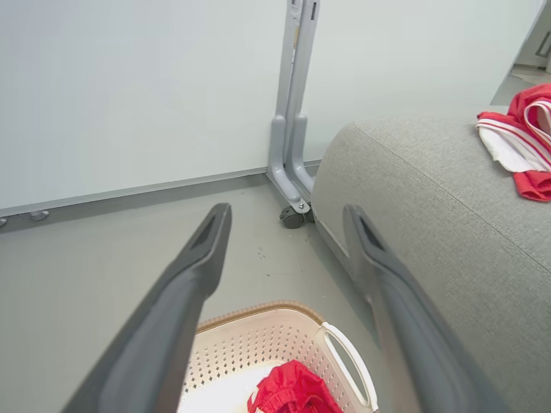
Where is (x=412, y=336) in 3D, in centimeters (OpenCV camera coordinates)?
(3.0, 2.9, 6.2)

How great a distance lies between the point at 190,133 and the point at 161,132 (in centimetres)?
6.3

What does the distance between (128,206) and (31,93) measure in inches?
12.91

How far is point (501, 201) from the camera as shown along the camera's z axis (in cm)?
33.8

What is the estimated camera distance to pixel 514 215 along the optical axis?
322 mm

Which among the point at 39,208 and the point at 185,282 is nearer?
the point at 185,282

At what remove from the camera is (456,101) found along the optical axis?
3.301 ft

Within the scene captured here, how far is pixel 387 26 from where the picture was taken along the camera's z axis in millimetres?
697

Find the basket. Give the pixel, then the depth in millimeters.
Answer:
[257, 312], 402 millimeters

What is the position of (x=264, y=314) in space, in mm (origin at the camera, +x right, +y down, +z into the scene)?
(-15, 155, 407)

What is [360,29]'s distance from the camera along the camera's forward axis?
0.673 metres

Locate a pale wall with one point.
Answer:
(84, 86)

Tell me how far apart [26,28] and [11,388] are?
1.848 feet

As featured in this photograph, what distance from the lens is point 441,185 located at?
1.240ft

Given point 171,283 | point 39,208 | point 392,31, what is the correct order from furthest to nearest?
point 392,31, point 39,208, point 171,283

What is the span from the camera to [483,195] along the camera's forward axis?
34.8 centimetres

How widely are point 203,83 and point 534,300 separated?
0.645m

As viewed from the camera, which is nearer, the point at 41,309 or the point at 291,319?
the point at 291,319

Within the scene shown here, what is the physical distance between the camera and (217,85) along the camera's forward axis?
0.614 m

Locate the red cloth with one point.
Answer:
[291, 392]
